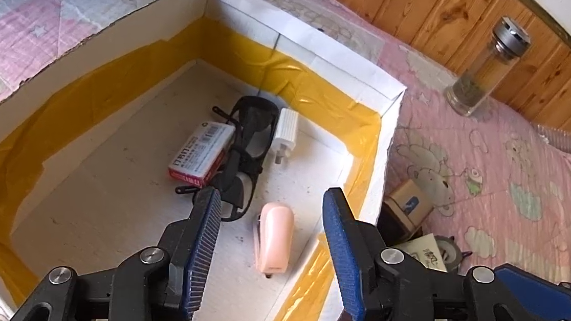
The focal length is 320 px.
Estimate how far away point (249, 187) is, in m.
0.284
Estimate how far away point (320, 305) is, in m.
0.157
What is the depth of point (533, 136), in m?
0.528
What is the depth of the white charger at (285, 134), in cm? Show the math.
Real span ≈ 5.4 cm
Edges: (279, 159), (292, 110)
Span in the image = √((292 − 279)² + (159 − 110)²) = 51 px
Depth = focal length × real span ÷ span in the image = 320 × 5.4 ÷ 51 = 33.9 cm
